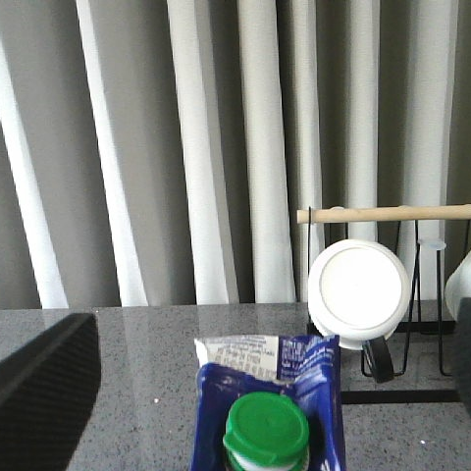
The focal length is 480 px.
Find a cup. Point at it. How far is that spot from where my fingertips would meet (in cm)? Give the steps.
Where the fingertips would meet: pixel (286, 353), depth ≈ 11.6 cm
Cup: pixel (358, 285), depth ≈ 40.4 cm
Forward = object depth - fingertip depth = 40.4 - 11.6 = 28.8 cm
Right of the fingertips ≈ 6.0 cm
Down from the fingertips ≈ 2.5 cm
Distance = sqrt(forward^2 + right^2 + down^2) = sqrt(28.8^2 + 6.0^2 + 2.5^2) = 29.5 cm
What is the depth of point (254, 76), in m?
0.56
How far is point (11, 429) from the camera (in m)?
0.08
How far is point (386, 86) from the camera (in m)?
0.59
